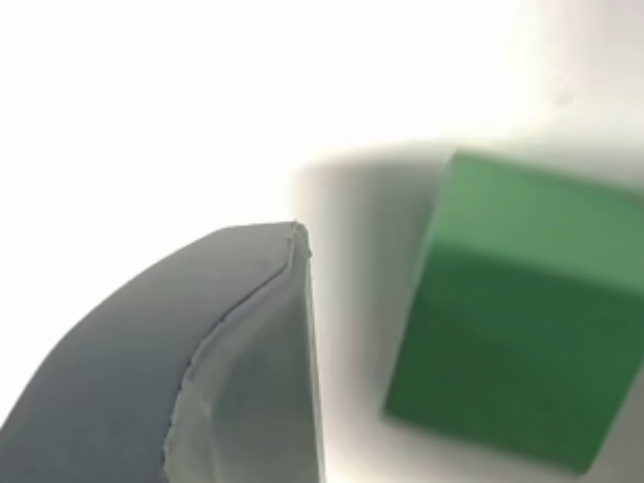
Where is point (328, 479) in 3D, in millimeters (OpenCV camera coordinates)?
(2, 64, 217)

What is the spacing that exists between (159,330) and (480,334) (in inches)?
2.44

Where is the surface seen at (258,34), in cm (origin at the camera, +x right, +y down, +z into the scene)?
(-1.3, -4.0, 16.5)

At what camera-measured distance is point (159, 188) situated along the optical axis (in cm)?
18.7

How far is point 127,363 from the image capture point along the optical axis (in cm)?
8.7

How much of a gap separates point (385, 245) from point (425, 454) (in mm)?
60

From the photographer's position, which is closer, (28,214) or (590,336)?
(590,336)

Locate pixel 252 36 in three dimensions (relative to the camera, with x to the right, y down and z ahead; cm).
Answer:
(-1.4, -4.0, 16.6)

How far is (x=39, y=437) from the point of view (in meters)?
0.079

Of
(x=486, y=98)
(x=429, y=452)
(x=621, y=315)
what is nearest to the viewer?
(x=621, y=315)

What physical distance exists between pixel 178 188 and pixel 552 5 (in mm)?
86

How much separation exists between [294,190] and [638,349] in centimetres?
7.9

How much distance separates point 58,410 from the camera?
82 mm

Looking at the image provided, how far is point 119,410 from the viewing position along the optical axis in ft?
0.267

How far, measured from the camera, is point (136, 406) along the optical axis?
0.268 feet

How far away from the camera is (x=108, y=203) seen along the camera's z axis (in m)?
0.192

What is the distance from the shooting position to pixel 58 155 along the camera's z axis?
0.189 m

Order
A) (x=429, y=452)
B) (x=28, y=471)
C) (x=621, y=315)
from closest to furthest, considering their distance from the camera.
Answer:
(x=28, y=471)
(x=621, y=315)
(x=429, y=452)

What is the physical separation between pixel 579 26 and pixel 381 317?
7.5 cm

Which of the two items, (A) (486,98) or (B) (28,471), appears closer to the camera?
(B) (28,471)

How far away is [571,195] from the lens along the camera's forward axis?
155 millimetres

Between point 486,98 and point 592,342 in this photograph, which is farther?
point 486,98
